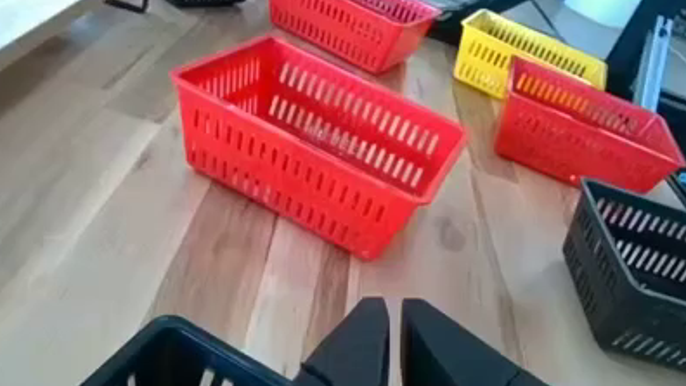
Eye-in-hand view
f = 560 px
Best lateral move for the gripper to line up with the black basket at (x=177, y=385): left.
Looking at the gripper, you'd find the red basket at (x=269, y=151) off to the left in this shot.
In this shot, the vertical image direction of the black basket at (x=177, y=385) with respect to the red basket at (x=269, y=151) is down.
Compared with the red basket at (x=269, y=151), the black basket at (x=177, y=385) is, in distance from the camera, closer.
